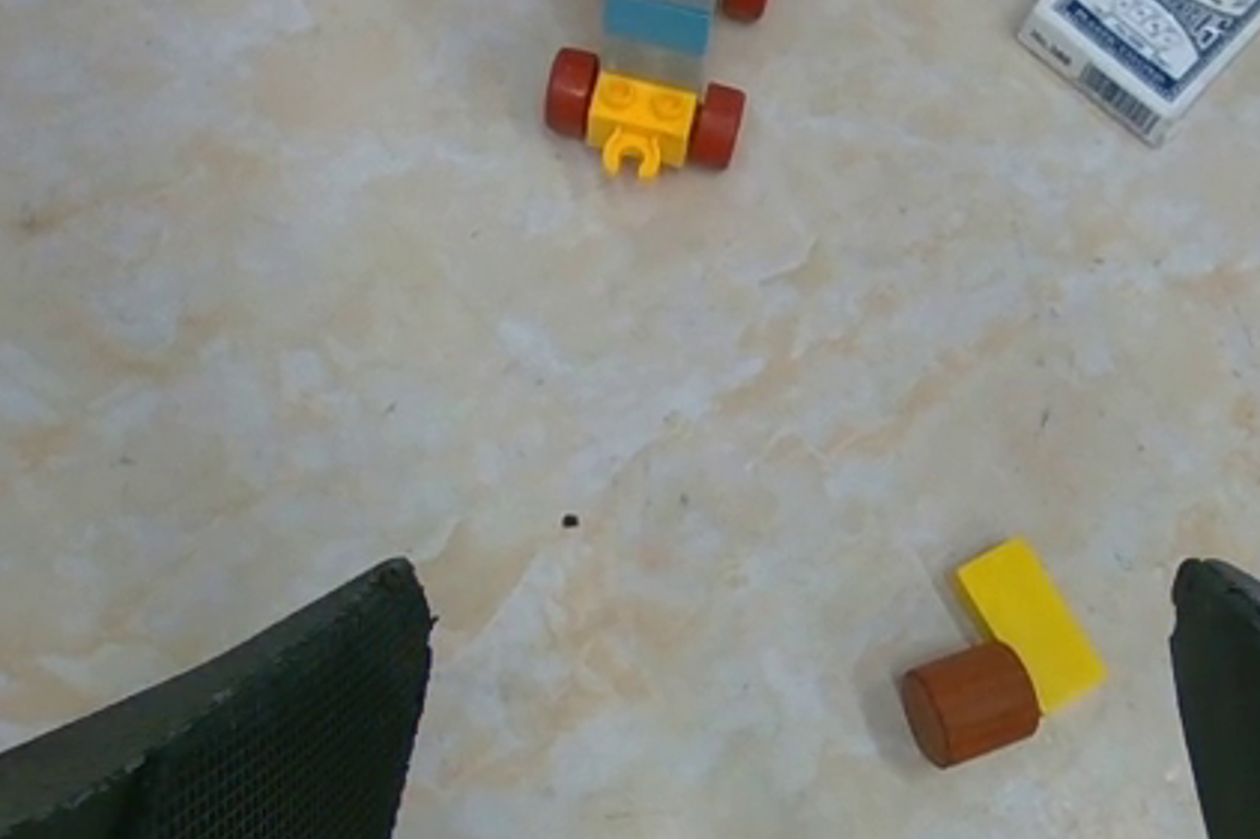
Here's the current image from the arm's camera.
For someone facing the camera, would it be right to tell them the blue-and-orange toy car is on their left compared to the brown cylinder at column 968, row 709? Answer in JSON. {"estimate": "no"}
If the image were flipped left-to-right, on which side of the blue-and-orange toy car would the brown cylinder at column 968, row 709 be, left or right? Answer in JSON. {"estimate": "left"}
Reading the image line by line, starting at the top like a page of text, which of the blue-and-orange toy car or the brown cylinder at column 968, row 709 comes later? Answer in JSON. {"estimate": "the brown cylinder"}
